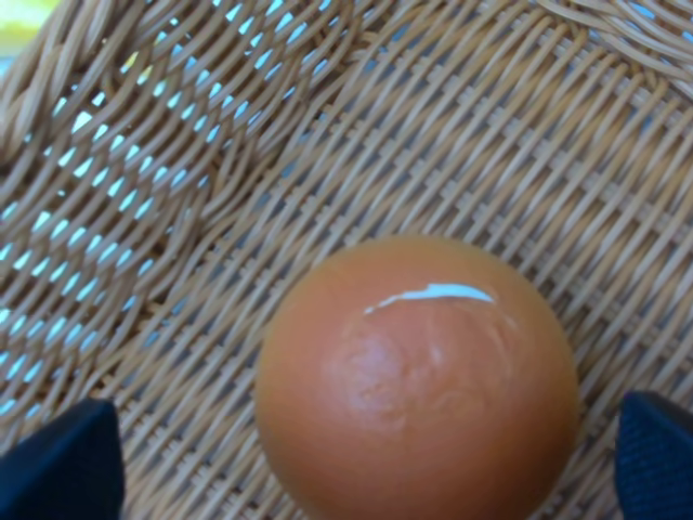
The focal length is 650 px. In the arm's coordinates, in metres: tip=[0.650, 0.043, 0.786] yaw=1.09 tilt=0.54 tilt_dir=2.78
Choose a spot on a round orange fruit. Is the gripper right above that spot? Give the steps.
Round orange fruit: at (417, 379)
Spot straight below the gripper: (370, 431)
Offset right in the picture ≈ 0.008 m
Offset up in the picture ≈ 0.010 m
Picture right, in the arm's axes = (cos(yaw), sin(yaw)) = (cos(1.09), sin(1.09)) = (0.462, 0.887)
Picture up, in the arm's axes = (-sin(yaw), cos(yaw)) = (-0.887, 0.462)
Move = offset right * picture right + offset up * picture up = 0.008 * (0.462, 0.887) + 0.010 * (-0.887, 0.462) = (-0.005, 0.012) m
New position = tip + move = (0.650, 0.043) + (-0.005, 0.012) = (0.645, 0.055) m
Length of the move = sqrt((-0.005)^2 + 0.012^2) = 0.013 m
Lined up (within 0.02 m)? 0.013 < 0.02, so yes
